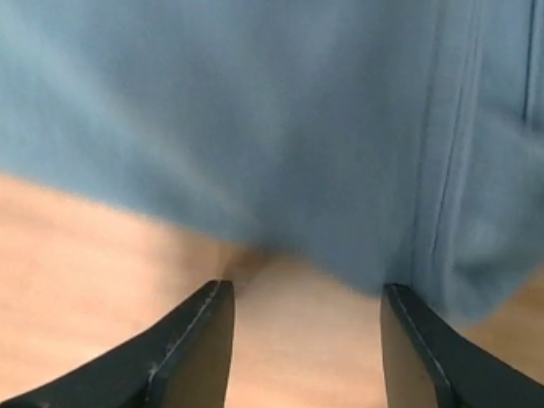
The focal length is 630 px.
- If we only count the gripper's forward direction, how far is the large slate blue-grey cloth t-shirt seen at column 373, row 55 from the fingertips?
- 1.1 in
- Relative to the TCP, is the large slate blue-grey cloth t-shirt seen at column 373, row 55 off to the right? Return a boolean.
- True
